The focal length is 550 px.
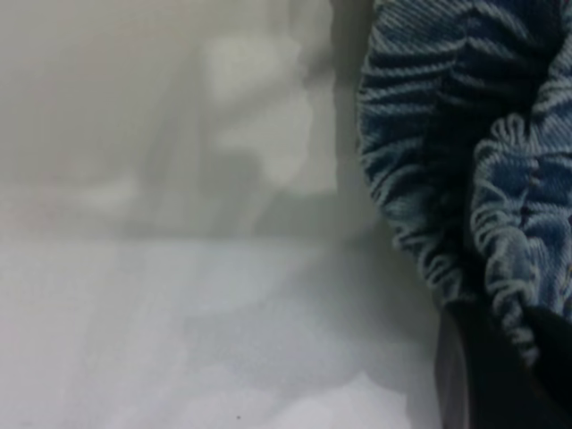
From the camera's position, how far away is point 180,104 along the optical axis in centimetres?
14.4

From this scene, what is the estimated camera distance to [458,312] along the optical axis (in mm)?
118

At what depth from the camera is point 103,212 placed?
0.145 m

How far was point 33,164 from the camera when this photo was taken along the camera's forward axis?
0.136m

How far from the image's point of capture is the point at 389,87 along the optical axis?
12.8 cm

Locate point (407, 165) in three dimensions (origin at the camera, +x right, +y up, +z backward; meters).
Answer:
(0.028, 0.014, -0.133)

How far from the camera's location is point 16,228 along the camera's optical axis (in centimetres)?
13.9

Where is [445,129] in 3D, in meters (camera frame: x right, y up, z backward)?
(0.036, 0.022, -0.130)

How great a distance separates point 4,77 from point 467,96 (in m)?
0.108

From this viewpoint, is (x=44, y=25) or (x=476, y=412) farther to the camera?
(x=44, y=25)

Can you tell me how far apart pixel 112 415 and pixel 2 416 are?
2.9cm

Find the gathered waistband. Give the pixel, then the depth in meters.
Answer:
[430, 178], 0.132 meters

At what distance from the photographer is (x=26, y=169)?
13.6 cm

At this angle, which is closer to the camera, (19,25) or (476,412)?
(476,412)

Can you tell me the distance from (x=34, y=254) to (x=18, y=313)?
17 millimetres

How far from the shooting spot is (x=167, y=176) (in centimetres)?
14.8

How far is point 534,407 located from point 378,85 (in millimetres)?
77

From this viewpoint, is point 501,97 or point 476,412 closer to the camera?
point 476,412
